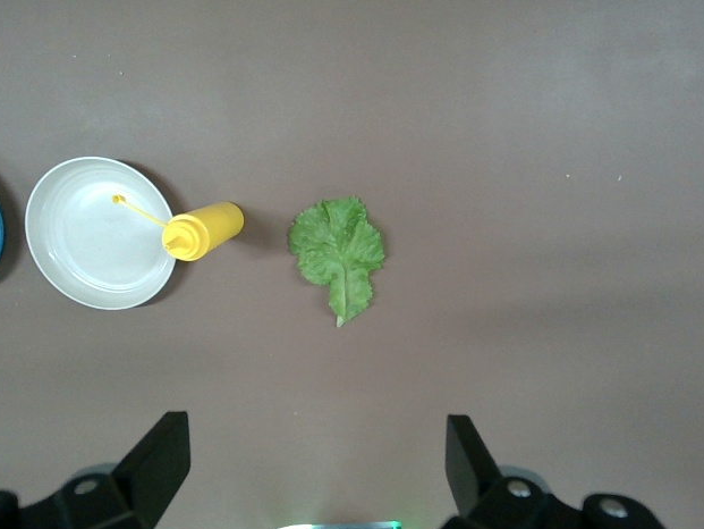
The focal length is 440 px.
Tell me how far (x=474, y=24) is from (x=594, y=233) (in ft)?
0.983

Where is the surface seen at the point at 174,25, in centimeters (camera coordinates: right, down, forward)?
(-21.4, -28.7, 52.3)

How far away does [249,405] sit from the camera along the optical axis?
63.5 cm

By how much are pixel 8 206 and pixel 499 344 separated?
688mm

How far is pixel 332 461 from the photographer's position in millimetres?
652

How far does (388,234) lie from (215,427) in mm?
381

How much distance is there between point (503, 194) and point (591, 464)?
0.423 m

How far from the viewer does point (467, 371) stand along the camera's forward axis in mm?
612

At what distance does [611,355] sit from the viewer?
0.601m

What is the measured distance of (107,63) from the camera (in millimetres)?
535

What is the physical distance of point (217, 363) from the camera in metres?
0.621

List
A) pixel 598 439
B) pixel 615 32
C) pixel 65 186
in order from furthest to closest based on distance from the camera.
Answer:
pixel 598 439 → pixel 65 186 → pixel 615 32

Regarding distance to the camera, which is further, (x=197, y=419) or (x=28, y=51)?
(x=197, y=419)

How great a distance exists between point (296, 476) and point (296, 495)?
1.37 inches

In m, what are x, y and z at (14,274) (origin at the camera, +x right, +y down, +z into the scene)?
(-0.468, 0.013, 0.601)

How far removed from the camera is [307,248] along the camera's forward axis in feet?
1.867

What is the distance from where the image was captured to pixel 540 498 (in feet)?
0.332

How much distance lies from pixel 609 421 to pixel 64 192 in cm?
80.9

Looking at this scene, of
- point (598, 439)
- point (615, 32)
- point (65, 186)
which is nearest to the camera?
point (615, 32)

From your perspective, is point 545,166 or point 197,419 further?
point 197,419

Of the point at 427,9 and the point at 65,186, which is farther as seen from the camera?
the point at 65,186

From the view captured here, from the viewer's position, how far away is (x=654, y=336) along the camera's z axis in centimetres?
59.3

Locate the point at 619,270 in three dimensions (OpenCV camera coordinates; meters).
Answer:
(0.352, 0.008, 0.574)
